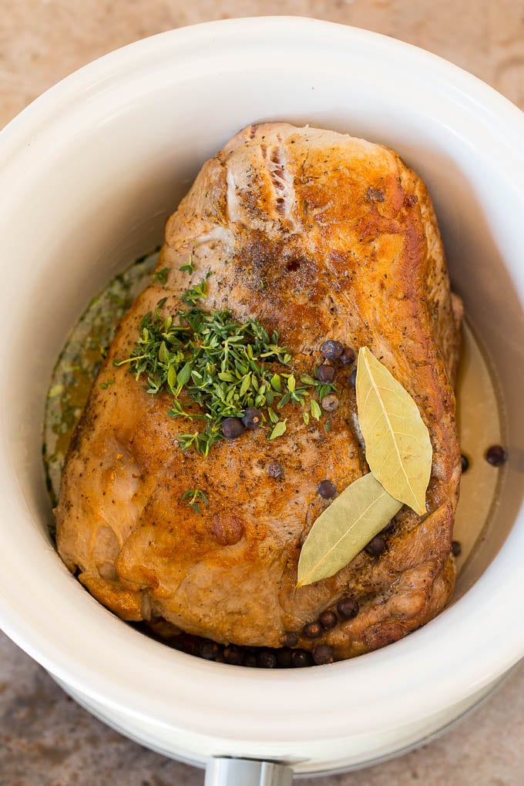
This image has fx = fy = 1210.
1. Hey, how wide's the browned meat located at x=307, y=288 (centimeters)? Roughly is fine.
Around 14 cm.
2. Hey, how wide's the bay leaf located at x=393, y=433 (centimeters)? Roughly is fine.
Around 2 cm.
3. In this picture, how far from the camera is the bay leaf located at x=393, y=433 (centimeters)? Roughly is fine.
Around 46 cm.
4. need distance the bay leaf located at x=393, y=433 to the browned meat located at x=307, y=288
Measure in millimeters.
Around 65 mm.
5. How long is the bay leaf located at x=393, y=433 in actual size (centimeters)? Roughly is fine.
Around 7 cm.
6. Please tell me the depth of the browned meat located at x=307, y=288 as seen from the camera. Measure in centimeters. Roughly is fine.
Around 47 cm.
